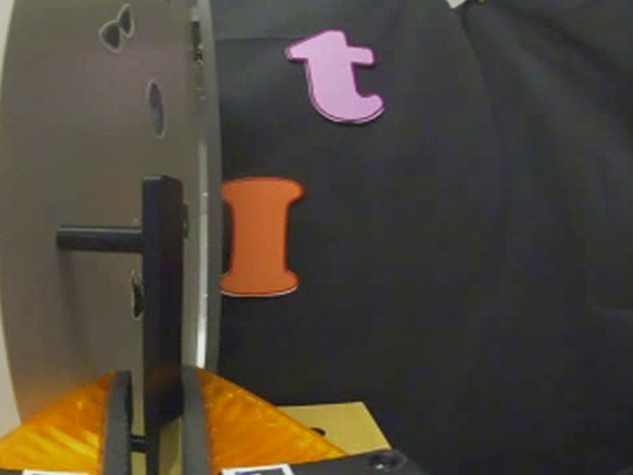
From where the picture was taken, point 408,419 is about 104 centimetres away.
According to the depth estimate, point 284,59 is 93 centimetres from the camera.
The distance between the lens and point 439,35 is 102 centimetres.
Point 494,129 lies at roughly 104 centimetres from the camera.
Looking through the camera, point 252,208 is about 91 centimetres away.
